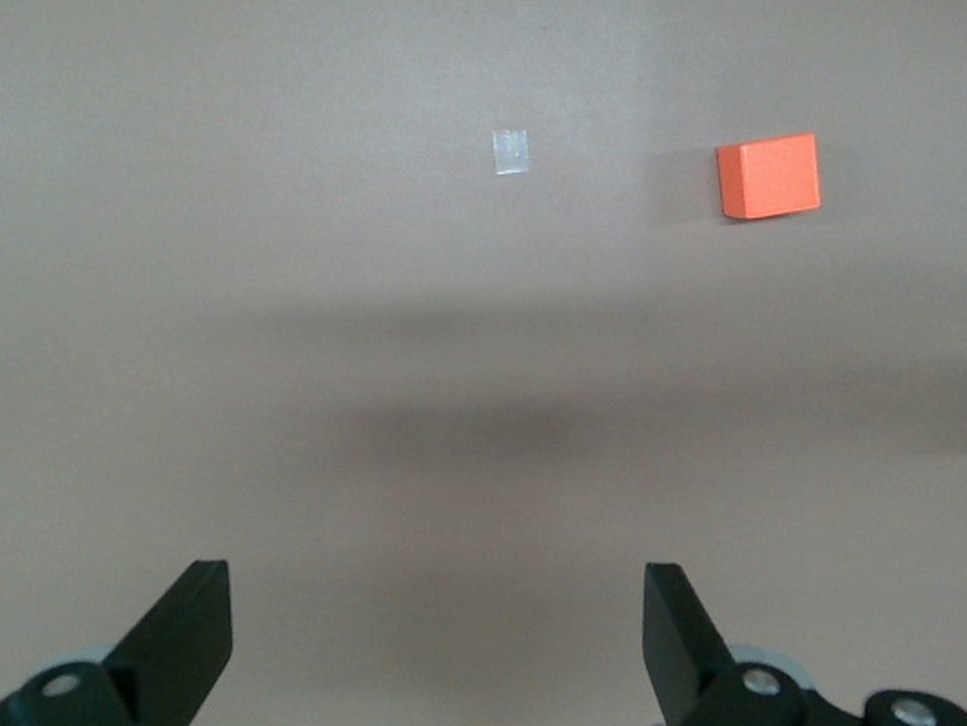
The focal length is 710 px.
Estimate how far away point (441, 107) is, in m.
0.493
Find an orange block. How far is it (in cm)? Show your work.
Pixel: (770, 176)
Endpoints: (764, 141), (775, 214)
Apparent span = sqrt((775 - 764)^2 + (214 - 141)^2) = 74 px
Real span: about 4.9 cm
Depth = focal length * real span / apparent span = 710 * 4.9 / 74 = 47.0 cm
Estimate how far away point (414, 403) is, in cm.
53.3
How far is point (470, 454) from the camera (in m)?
0.540
